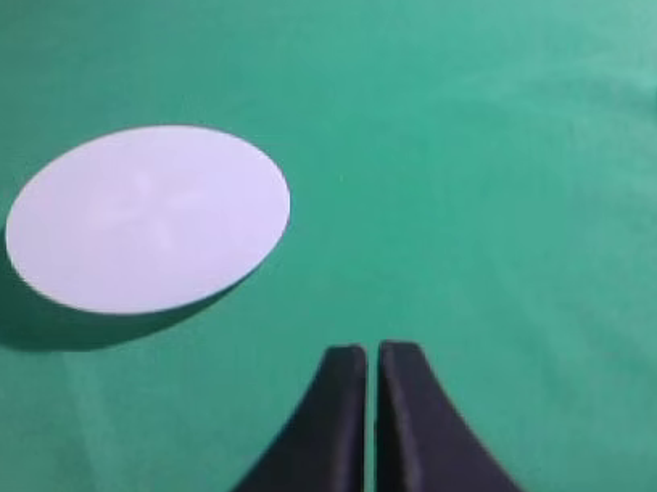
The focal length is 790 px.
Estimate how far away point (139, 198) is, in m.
0.35
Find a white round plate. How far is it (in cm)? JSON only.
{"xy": [147, 219], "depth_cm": 33.8}
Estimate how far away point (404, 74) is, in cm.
41.1
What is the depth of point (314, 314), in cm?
29.3
